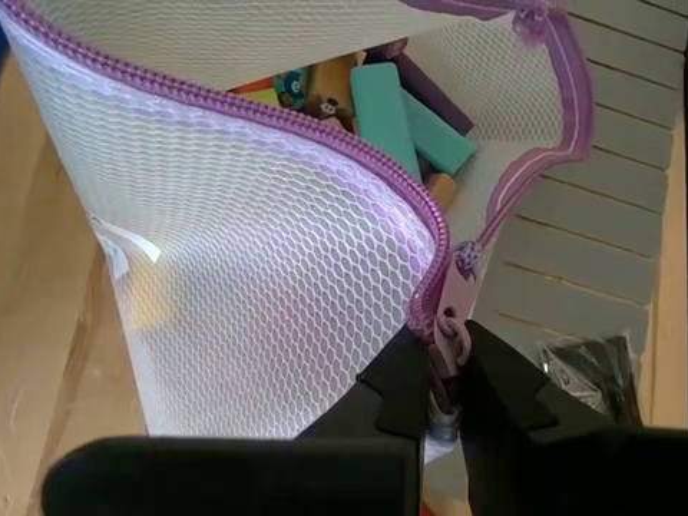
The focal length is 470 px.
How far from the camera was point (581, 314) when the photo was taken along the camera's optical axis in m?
0.282

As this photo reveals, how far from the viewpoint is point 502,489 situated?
6.1 cm

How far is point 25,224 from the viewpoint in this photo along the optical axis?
0.276 m

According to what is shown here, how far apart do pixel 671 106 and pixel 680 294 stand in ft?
0.454

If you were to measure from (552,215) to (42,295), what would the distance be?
1.006ft

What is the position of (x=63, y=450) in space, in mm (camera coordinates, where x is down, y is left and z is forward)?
(100, 145, 252)

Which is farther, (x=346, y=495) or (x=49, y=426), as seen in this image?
(x=49, y=426)

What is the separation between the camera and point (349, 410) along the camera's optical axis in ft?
0.209

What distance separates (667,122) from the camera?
312 mm

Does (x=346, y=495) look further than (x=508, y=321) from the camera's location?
No

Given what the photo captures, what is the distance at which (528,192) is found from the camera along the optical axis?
0.296 metres

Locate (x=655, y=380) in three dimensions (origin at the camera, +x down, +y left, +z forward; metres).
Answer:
(0.078, -0.198, 0.275)

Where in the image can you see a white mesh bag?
[255,228]

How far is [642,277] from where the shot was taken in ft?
0.946

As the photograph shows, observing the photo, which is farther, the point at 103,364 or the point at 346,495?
the point at 103,364

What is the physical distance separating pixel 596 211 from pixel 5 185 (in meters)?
0.361

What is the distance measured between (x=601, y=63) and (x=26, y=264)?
0.392 meters

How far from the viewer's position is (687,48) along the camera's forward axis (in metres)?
0.325
